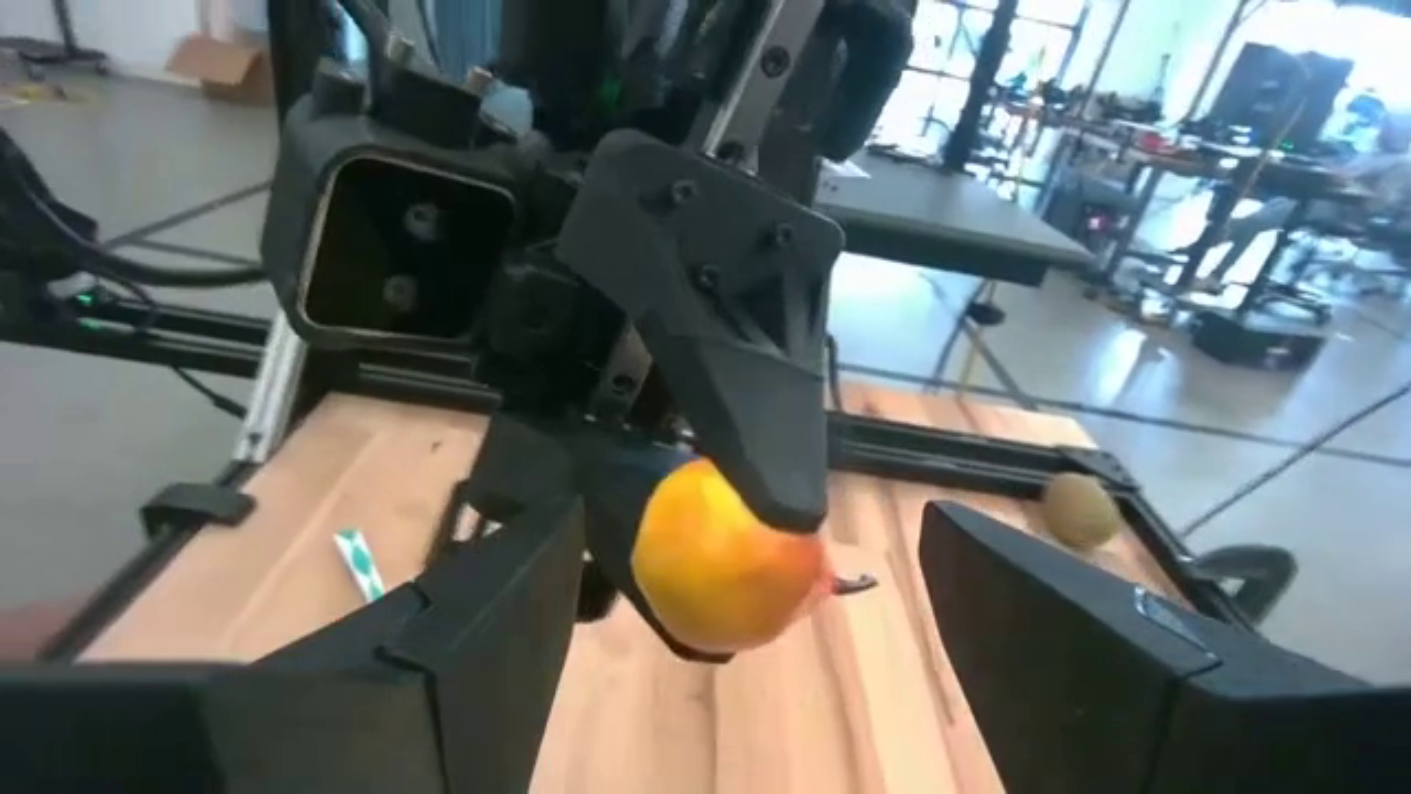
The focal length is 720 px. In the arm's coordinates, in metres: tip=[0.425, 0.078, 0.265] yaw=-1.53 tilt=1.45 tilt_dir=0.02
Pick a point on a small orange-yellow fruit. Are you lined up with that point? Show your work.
Small orange-yellow fruit: at (717, 550)
Spot straight below the gripper: (768, 523)
Gap right in the picture ≈ -0.007 m
Gap up in the picture ≈ -0.003 m
Picture right, in the arm's axes = (cos(yaw), sin(yaw)) = (cos(-1.53), sin(-1.53)) = (0.041, -0.999)
Picture up, in the arm's axes = (-sin(yaw), cos(yaw)) = (0.999, 0.041)
Move = gap right × picture right + gap up × picture up = -0.007 × (0.041, -0.999) + (-0.003) × (0.999, 0.041) = (-0.003, 0.007) m
Target = tip + move = (0.425, 0.078) + (-0.003, 0.007) = (0.422, 0.085) m
Length of the move = √((-0.003)² + 0.007²) = 0.008 m
Lined up (within 0.02 m)? 0.008 < 0.02, so yes
